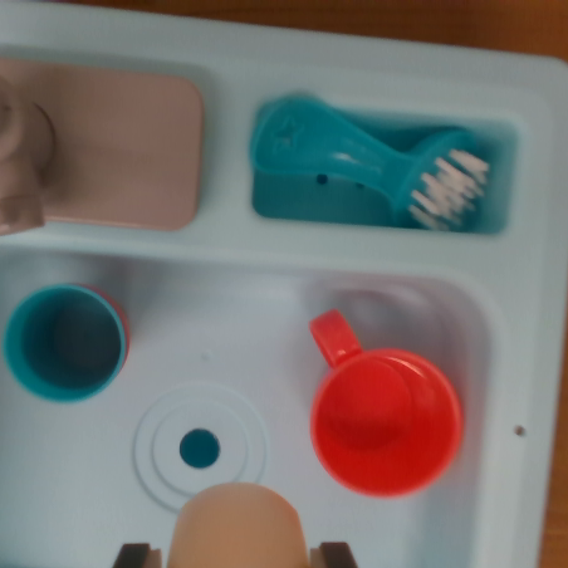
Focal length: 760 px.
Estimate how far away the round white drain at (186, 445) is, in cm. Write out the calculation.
Actual size ≈ 5.8 cm
Opposite edges: (136, 464), (259, 420)
Apparent size = √((259 - 136)² + (464 - 420)²) = 131 px
Distance from the camera = focal length · actual size / apparent size = 760 · 5.8 / 131 = 33.6 cm
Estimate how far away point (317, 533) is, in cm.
34.9
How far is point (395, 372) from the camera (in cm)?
33.2
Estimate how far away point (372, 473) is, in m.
0.316
